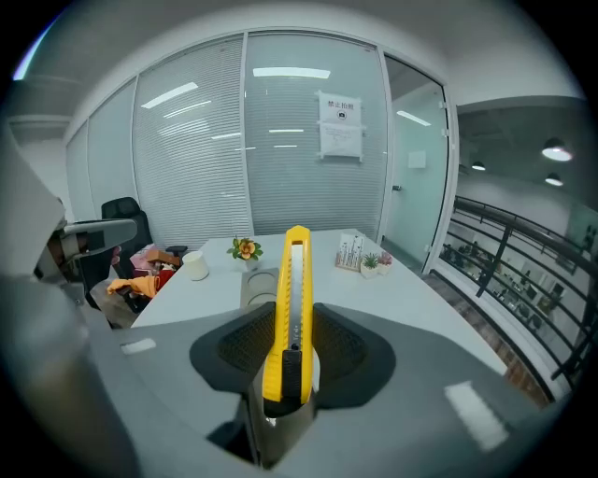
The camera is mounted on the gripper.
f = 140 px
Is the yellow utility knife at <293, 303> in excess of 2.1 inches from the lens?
yes
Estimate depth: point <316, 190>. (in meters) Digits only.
0.992
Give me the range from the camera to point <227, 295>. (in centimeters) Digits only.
41.1
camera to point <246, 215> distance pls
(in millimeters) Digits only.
1016
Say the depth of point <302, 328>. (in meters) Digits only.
0.095
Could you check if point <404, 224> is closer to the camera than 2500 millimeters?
yes
